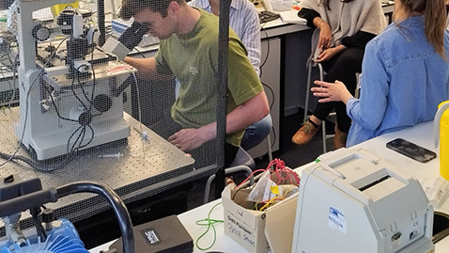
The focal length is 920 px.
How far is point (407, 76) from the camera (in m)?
3.156
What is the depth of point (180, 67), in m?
2.800
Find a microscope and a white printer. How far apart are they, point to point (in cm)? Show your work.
Microscope: at (68, 83), depth ~ 257.3 cm
White printer: at (360, 208), depth ~ 212.0 cm
Gap across the image ~ 82.3 cm
Depth gap = 257.3 - 212.0 = 45.3 cm
Straight-line distance = sqrt(gap across the image**2 + depth gap**2) = sqrt(82.3**2 + 45.3**2) = 93.9 cm
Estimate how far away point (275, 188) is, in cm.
247.8
